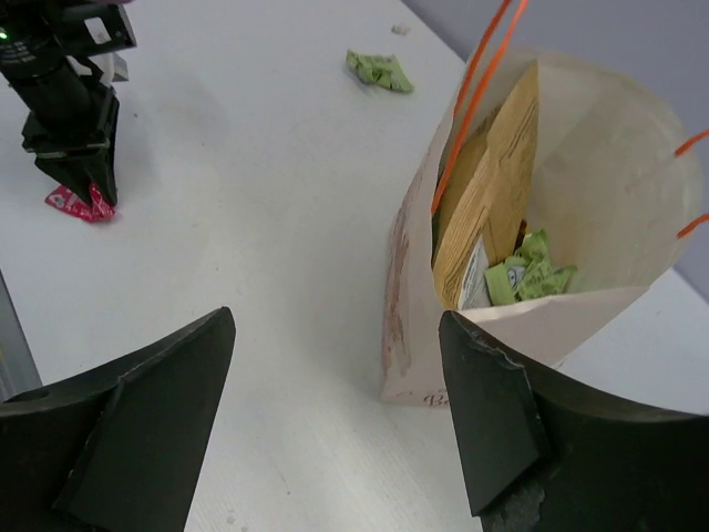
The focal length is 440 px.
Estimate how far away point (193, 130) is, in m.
0.58
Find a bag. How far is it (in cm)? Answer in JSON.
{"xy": [618, 182], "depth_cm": 33.8}
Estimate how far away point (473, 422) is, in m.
0.11
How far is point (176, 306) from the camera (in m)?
0.47
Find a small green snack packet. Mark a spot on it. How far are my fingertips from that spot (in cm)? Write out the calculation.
Where the fingertips would meet: at (336, 320), depth ≈ 14.9 cm
Small green snack packet: at (380, 71), depth ≈ 63.7 cm
Ahead = object depth − fingertip depth = 63.7 − 14.9 = 48.8 cm
Right of the fingertips ≈ 4.4 cm
Down from the fingertips ≈ -31.3 cm
Total distance = √(ahead² + right² + down²) = √(48.8² + 4.4² + (-31.3)²) = 58.1 cm
